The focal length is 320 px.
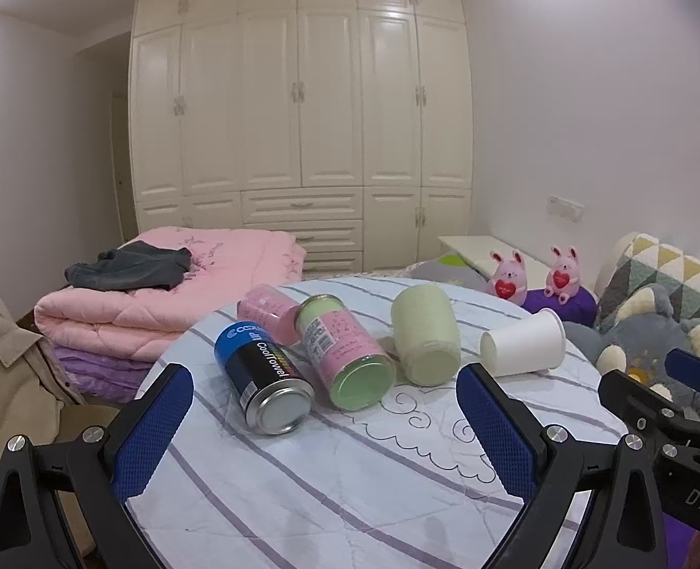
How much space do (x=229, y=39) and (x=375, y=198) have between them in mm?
1461

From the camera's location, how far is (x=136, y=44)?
53.26 inches

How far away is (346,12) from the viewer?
151.5 cm

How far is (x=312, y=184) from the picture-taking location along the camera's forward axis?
1.944 metres

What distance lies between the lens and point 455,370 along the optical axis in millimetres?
311

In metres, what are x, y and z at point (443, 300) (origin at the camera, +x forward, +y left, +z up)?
(0.362, -0.109, -0.019)

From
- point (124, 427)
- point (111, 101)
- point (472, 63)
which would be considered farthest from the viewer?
point (111, 101)

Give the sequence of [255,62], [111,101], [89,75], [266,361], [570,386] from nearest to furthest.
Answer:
[266,361], [570,386], [255,62], [89,75], [111,101]

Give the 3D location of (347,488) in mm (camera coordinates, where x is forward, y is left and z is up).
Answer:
(203, -2, -152)

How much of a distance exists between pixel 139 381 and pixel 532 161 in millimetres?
1951

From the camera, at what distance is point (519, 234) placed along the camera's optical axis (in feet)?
5.214

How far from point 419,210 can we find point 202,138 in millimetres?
1509

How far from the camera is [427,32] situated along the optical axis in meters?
1.626

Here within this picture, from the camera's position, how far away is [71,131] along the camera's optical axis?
72.22 inches

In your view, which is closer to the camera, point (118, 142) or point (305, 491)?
point (305, 491)

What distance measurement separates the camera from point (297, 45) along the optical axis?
1575 mm

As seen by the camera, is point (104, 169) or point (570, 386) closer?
point (570, 386)

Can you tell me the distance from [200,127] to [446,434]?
2097 mm

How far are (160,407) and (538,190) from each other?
1.726 metres

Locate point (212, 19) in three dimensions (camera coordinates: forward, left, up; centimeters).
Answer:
(139.5, 85.0, 172.7)

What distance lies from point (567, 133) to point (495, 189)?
721 mm

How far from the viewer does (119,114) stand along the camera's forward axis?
249.7cm

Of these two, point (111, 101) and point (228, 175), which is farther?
point (111, 101)
